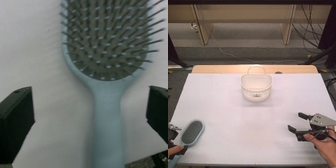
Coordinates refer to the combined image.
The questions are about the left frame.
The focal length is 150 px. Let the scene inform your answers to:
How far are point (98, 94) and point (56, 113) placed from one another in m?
0.04

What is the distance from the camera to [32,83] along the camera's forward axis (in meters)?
0.14

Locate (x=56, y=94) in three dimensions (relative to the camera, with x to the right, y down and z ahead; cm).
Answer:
(-2.5, 0.9, 13.7)

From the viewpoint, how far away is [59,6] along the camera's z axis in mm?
138

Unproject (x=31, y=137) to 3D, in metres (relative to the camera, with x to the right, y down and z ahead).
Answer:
(-0.049, 0.050, 0.140)

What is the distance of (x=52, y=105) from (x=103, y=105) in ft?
0.15

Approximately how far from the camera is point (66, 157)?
5.41 inches

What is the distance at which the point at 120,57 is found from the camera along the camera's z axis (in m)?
0.12

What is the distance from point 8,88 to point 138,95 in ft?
0.39

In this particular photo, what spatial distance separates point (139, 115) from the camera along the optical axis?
134 mm

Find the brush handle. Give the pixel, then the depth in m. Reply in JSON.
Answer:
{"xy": [108, 125], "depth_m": 0.125}

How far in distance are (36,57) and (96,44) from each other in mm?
57

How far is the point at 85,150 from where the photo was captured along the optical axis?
5.37 inches

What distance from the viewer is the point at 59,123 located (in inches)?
5.43

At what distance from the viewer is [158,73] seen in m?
0.13
